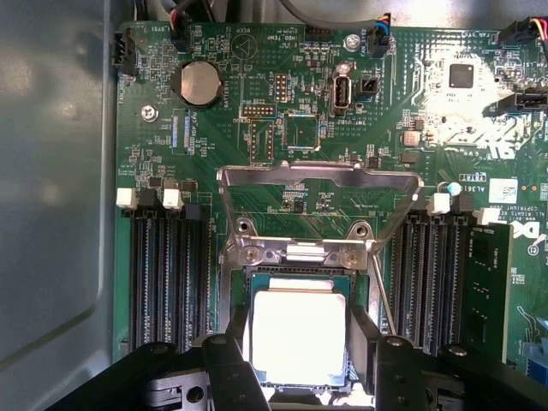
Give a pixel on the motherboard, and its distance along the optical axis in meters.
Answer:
(282,77), 0.159 meters

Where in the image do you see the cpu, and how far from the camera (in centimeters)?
(299, 335), 15.5 centimeters

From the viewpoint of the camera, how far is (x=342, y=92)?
0.477ft

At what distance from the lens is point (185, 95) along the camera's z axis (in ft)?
0.511

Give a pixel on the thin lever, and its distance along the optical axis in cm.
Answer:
(385,300), 14.9 cm

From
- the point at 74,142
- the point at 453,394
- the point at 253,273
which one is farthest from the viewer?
the point at 253,273

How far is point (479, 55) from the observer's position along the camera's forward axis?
0.513 feet

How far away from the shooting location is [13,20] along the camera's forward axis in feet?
0.336

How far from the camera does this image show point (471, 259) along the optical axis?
0.495 feet

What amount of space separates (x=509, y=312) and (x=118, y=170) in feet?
0.661

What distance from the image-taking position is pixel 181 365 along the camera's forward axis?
94mm

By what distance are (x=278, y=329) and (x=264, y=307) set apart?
12 mm

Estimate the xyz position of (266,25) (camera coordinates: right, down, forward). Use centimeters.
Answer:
(-0.3, -8.7, 15.9)

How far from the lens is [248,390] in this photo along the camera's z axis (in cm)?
7.5

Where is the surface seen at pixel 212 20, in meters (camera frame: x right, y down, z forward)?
(-0.031, -0.096, 0.170)

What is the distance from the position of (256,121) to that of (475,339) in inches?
5.47

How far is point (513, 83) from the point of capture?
0.514 feet

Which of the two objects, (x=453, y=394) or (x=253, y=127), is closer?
(x=453, y=394)

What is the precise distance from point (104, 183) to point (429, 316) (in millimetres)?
166
